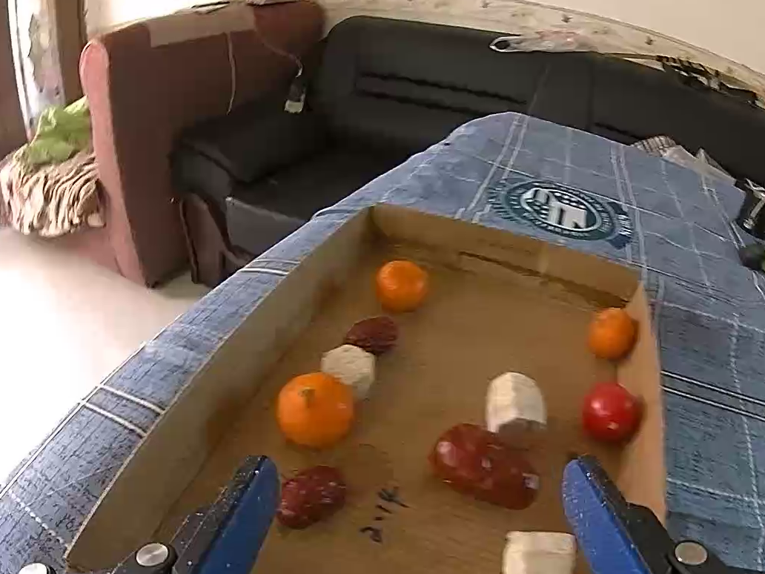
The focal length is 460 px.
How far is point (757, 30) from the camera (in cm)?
93.9
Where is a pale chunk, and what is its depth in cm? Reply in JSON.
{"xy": [540, 566], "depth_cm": 14.7}
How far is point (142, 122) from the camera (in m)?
1.065
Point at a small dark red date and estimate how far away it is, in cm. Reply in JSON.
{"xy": [311, 497], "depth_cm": 17.3}
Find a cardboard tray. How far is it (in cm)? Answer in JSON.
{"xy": [217, 410], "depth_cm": 20.2}
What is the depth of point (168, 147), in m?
1.197
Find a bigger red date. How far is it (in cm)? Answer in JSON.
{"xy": [484, 466], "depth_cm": 18.1}
